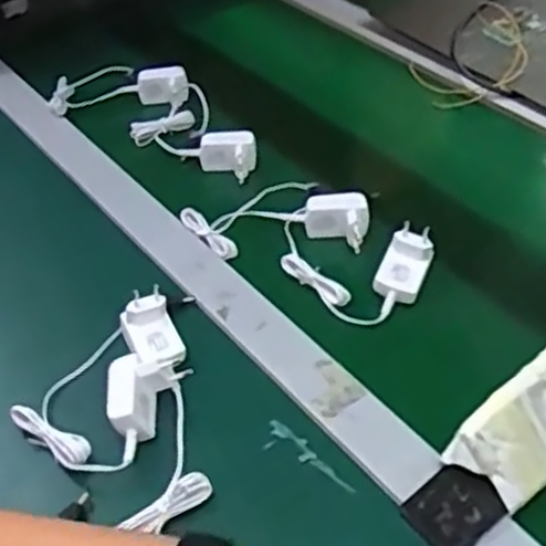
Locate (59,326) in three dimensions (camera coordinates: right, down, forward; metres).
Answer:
(-0.302, 0.074, 1.093)

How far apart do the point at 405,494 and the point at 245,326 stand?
0.198 m

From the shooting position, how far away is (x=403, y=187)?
106.5cm

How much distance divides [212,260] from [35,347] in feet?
1.481

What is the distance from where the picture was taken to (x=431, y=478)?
0.580 m

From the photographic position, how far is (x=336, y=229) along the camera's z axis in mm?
771

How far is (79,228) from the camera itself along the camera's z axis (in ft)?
3.428

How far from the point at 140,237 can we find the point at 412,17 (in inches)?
21.00

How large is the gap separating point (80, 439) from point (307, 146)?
60.6 cm

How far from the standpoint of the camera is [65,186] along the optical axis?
1.011 m

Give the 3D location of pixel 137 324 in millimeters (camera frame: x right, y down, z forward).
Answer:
(-113, 42, 650)

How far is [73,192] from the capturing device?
1019 mm

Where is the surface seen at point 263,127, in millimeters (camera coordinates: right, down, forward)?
(-14, -203, 1079)

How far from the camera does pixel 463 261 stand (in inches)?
42.45

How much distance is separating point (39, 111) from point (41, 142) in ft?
0.157

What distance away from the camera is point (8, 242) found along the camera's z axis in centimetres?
103.5

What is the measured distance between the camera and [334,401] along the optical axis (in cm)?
63.4

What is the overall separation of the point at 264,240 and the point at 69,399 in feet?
0.818
